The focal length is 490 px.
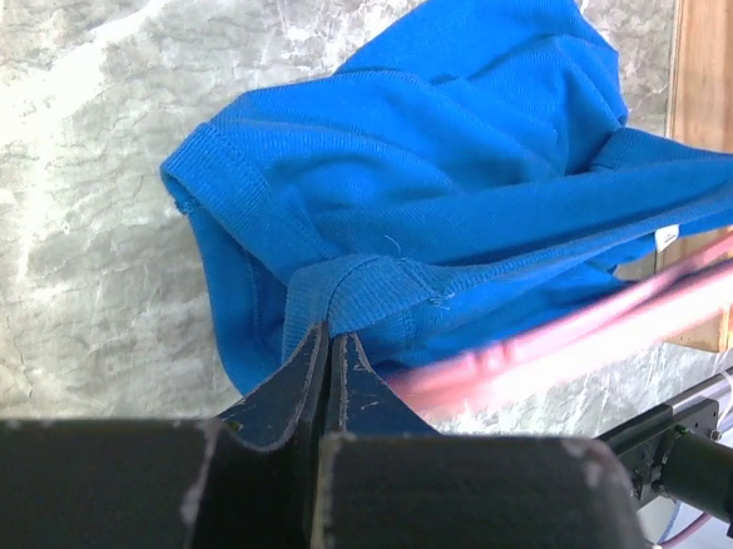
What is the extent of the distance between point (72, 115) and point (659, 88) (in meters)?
0.416

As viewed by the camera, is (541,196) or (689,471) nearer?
(541,196)

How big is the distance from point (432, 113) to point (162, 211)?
13.1cm

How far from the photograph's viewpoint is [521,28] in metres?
0.282

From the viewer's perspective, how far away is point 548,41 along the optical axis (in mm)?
275

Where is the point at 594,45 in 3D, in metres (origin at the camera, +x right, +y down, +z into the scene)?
(0.136, -0.137, 0.294)

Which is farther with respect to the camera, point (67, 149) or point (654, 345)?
point (654, 345)

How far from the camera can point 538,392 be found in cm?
36.0

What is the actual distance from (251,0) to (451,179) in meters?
0.123

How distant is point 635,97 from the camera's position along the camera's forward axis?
0.377 meters

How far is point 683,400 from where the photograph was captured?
0.492 metres

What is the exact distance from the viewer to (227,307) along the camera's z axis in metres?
0.209

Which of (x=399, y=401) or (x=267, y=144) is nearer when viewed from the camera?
(x=399, y=401)

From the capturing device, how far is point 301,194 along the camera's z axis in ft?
0.660

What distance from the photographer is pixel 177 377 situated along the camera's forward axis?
0.699ft

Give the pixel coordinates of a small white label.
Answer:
(667, 236)

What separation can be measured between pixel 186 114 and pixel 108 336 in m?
0.096

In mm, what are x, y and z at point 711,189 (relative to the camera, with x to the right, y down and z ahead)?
(154, -38, 221)
